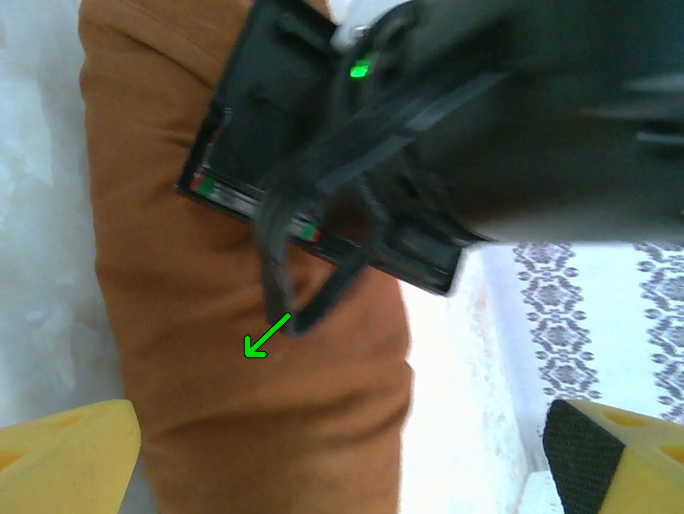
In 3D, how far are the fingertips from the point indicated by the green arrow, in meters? around 0.070 m
